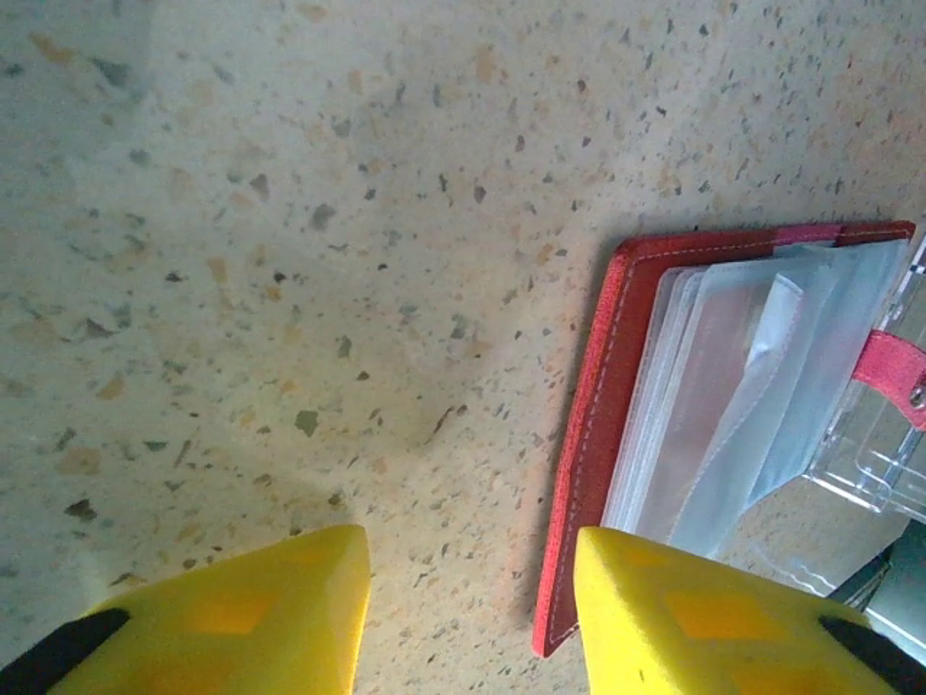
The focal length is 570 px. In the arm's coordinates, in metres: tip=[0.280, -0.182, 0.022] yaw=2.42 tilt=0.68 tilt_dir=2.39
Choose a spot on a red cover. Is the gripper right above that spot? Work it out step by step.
Red cover: at (641, 261)
Spot straight below the gripper: (426, 509)
Gap right in the picture ≈ 0.046 m
Gap up in the picture ≈ 0.039 m
Picture right, in the arm's axes = (cos(yaw), sin(yaw)) = (cos(2.42), sin(2.42)) = (-0.751, 0.661)
Picture up, in the arm's axes = (-sin(yaw), cos(yaw)) = (-0.661, -0.751)
Move = gap right × picture right + gap up × picture up = 0.046 × (-0.751, 0.661) + 0.039 × (-0.661, -0.751) = (-0.060, 0.001) m
Target = tip + move = (0.280, -0.182) + (-0.060, 0.001) = (0.220, -0.181) m
Length of the move = √((-0.060)² + 0.001²) = 0.060 m
Lined up (within 0.02 m)? 0.060 ≥ 0.02, so no
